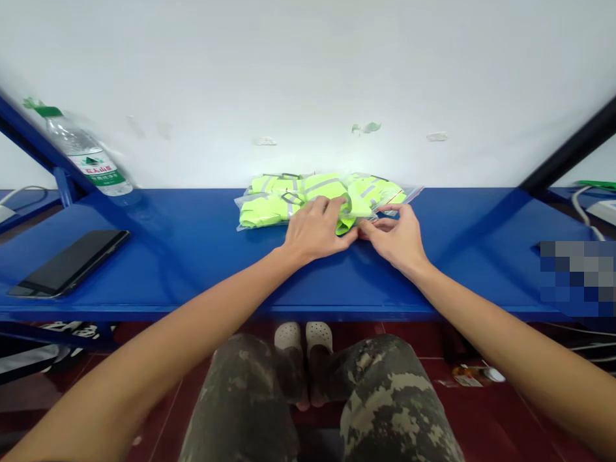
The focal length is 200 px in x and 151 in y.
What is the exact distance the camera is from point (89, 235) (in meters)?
0.370

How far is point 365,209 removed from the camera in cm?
33.5

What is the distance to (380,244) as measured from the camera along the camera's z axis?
0.282 metres

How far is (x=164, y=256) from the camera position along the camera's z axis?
2.095 feet

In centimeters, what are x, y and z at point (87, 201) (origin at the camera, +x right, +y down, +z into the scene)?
(-58.2, -10.4, 51.7)

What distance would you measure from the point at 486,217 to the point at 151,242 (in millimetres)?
1012

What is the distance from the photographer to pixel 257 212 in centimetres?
36.6

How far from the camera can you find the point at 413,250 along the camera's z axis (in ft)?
0.879

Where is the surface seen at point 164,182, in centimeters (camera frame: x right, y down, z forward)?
(-37.4, -16.9, 52.0)

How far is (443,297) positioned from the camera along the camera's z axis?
0.787 feet

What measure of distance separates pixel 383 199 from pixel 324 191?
12.3 cm

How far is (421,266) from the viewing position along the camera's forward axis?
0.258 m

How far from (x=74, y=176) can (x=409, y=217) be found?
73.9 cm

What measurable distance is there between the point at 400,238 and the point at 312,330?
31.95 inches

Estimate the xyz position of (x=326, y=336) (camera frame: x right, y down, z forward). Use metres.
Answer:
(0.076, 0.582, 0.857)

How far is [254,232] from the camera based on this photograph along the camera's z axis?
407 mm

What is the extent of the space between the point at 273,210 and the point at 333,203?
0.125 m

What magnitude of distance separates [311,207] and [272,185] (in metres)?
0.203
